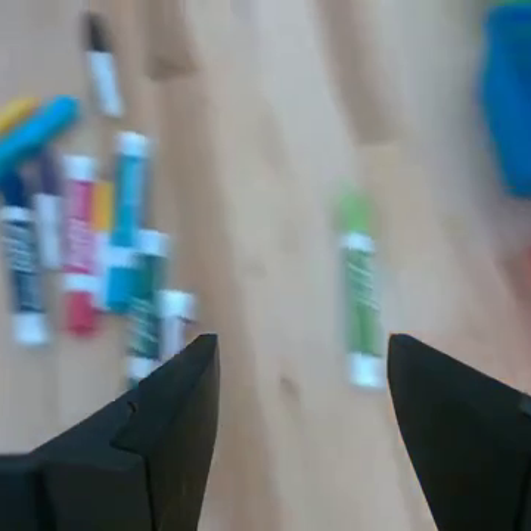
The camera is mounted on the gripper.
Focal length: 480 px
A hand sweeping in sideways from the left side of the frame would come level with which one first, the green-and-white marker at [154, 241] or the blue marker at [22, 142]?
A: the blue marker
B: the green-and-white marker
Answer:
A
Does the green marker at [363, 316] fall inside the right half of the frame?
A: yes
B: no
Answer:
A
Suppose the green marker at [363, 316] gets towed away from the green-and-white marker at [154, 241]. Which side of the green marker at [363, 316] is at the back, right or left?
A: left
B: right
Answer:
A
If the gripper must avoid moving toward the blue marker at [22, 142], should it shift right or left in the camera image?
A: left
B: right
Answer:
B
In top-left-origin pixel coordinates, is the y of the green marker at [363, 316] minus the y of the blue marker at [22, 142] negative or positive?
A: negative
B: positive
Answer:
B
